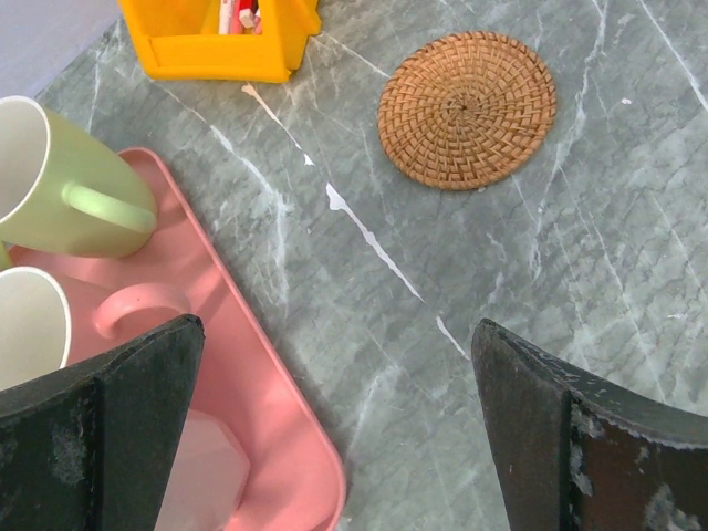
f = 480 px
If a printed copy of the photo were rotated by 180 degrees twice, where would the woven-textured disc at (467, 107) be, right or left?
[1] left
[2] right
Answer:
2
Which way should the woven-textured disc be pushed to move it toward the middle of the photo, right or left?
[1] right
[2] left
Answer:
2
